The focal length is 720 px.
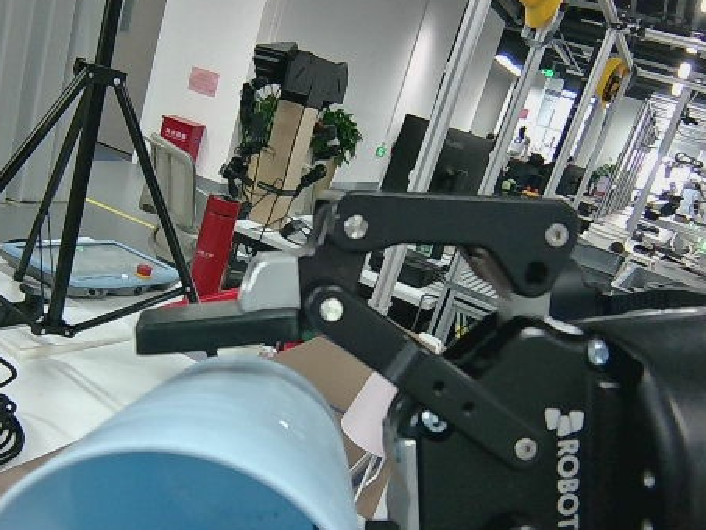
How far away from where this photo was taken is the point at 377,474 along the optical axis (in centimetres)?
81.0

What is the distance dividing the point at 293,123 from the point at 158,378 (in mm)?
1249

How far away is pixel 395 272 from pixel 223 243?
335 millimetres

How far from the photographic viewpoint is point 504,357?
177mm

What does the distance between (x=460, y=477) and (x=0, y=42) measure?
171.54 inches

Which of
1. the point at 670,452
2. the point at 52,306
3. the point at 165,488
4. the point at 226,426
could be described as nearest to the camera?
the point at 226,426

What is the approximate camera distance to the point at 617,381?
0.603 ft

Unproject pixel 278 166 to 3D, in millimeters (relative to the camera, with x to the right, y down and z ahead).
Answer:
(-228, -300, 2205)

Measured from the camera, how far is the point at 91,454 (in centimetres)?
12.8

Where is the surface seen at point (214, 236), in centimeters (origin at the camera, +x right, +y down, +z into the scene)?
(-26.6, -5.5, 137.7)

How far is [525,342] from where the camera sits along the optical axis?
17.8 centimetres

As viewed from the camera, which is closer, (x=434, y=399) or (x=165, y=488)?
(x=434, y=399)

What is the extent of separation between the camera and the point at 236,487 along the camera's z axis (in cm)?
20.5

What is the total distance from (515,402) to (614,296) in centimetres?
9.1

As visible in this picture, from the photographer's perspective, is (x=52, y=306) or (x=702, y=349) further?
(x=52, y=306)

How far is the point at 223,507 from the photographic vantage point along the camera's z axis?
0.204m

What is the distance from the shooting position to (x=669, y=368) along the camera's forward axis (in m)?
0.177

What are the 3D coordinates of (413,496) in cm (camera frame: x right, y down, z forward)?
(1.5, 5.7, 17.5)

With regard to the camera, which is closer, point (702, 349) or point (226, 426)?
point (226, 426)

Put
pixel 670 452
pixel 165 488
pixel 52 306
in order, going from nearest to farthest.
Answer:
pixel 670 452
pixel 165 488
pixel 52 306

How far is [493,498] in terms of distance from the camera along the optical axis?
0.587 feet

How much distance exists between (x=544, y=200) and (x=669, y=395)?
54mm

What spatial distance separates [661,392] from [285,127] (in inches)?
81.34
